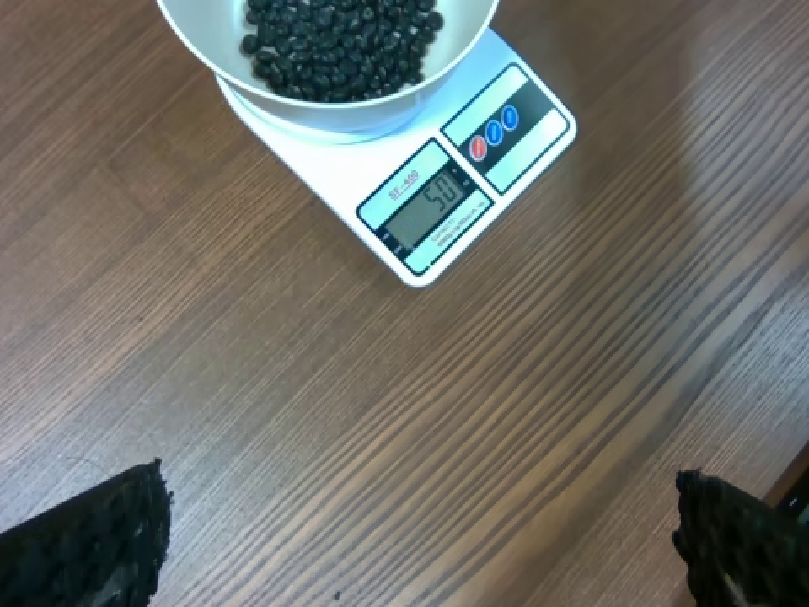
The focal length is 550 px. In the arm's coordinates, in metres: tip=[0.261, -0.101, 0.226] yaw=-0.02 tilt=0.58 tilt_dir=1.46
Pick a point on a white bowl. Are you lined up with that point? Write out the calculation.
White bowl: pixel (209, 26)
Going straight down, the gripper lands at: (408, 407)
Error right in the picture ≈ -0.109 m
Error up in the picture ≈ 0.201 m
Picture right, in the arm's axes = (cos(yaw), sin(yaw)) = (cos(-0.02), sin(-0.02)) = (1.000, -0.020)
Picture up, in the arm's axes = (-sin(yaw), cos(yaw)) = (0.020, 1.000)
Move = error right · picture right + error up · picture up = -0.109 · (1.000, -0.020) + 0.201 · (0.020, 1.000) = (-0.105, 0.203) m
Target = tip + move = (0.261, -0.101) + (-0.105, 0.203) = (0.156, 0.102) m
Length of the move = √((-0.105)² + 0.203²) = 0.229 m
Lined up (within 0.02 m)? 0.229 ≥ 0.02, so no
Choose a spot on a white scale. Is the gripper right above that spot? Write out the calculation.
White scale: pixel (420, 186)
Going straight down, the gripper lands at: (408, 407)
Error right in the picture ≈ 0.004 m
Error up in the picture ≈ 0.132 m
Picture right, in the arm's axes = (cos(yaw), sin(yaw)) = (cos(-0.02), sin(-0.02)) = (1.000, -0.020)
Picture up, in the arm's axes = (-sin(yaw), cos(yaw)) = (0.020, 1.000)
Move = error right · picture right + error up · picture up = 0.004 · (1.000, -0.020) + 0.132 · (0.020, 1.000) = (0.007, 0.132) m
Target = tip + move = (0.261, -0.101) + (0.007, 0.132) = (0.268, 0.031) m
Length of the move = √(0.007² + 0.132²) = 0.132 m
Lined up (within 0.02 m)? 0.132 ≥ 0.02, so no
